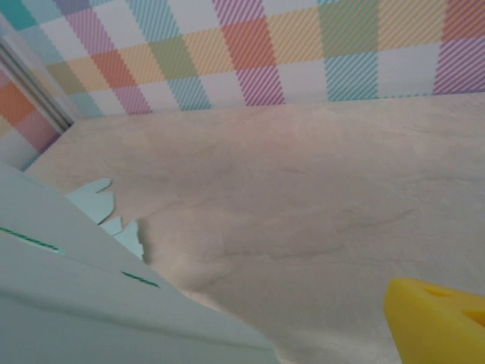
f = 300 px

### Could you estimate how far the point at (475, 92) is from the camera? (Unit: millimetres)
487

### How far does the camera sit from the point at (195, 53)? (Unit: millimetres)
601

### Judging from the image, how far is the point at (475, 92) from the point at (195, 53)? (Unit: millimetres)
505

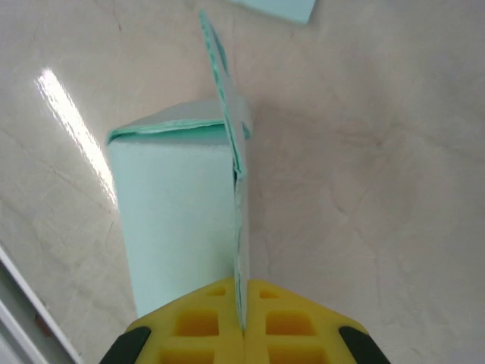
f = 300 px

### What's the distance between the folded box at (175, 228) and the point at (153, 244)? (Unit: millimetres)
11

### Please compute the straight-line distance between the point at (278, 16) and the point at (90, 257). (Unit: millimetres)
218

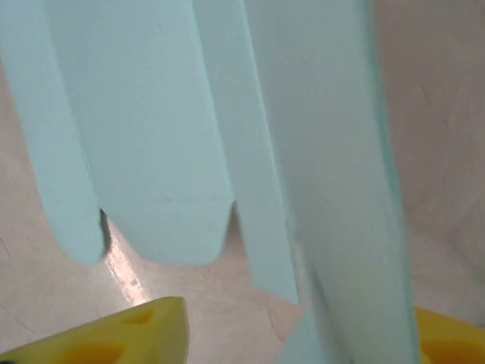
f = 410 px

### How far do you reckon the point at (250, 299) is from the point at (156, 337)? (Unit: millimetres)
194

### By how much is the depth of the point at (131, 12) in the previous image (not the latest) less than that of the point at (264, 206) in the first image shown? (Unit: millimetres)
245

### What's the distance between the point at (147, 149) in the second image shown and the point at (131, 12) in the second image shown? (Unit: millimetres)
152

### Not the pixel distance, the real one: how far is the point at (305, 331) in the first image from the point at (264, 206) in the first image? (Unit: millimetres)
180

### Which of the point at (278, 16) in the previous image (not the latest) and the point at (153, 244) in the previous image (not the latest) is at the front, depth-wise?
point at (153, 244) in the previous image (not the latest)

